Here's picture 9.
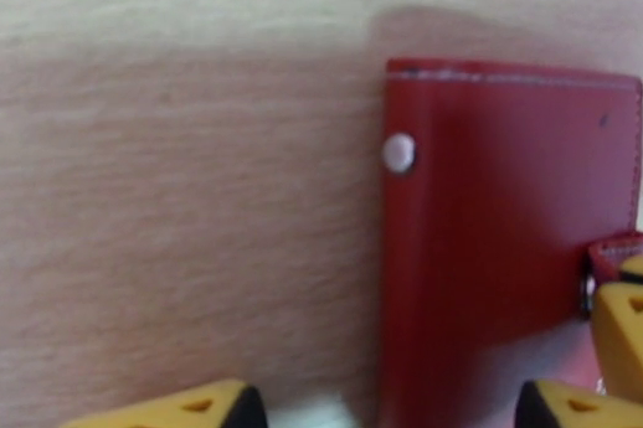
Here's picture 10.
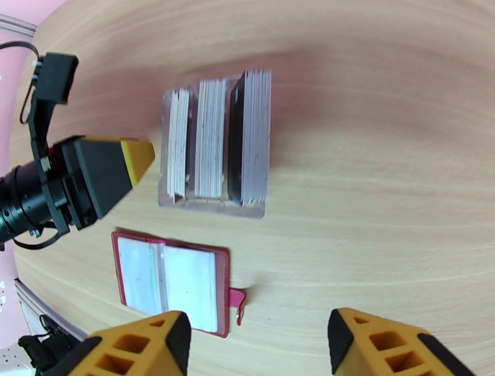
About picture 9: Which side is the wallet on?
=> Right
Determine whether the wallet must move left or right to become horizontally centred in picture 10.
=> Right
